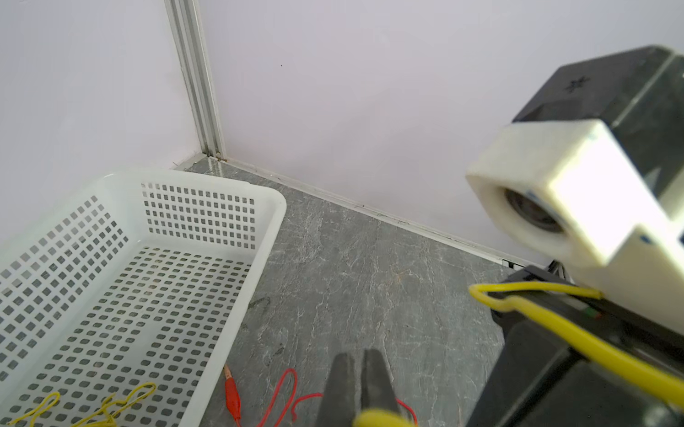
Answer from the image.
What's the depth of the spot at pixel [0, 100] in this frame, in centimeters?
38.0 cm.
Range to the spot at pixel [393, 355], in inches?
15.0 in.
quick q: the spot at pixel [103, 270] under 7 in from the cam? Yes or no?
No.
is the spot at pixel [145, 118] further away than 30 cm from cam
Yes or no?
Yes.
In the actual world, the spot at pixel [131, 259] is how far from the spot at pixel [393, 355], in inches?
15.0 in.
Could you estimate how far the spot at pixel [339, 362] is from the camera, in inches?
3.5 in.
